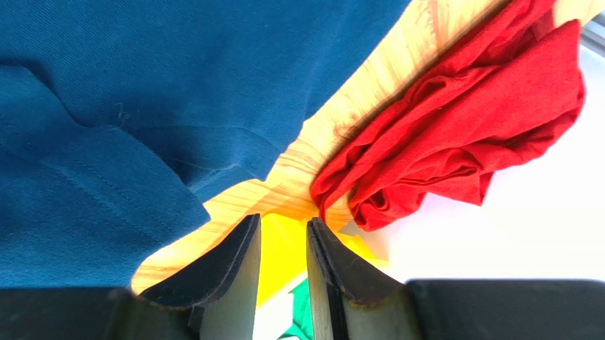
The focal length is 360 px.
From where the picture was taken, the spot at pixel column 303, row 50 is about 0.169 m away.
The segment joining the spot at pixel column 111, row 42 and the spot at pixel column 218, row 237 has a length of 0.182 m.
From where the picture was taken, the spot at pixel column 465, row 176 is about 0.314 m away.
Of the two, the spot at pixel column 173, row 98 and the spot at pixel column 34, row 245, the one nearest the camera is the spot at pixel column 34, row 245.
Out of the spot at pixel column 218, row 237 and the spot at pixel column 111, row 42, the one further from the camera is the spot at pixel column 218, row 237.
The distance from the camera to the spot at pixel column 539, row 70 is 0.274 m.
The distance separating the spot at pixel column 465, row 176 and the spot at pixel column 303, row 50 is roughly 0.211 m.
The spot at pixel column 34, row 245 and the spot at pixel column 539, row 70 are 0.326 m apart.
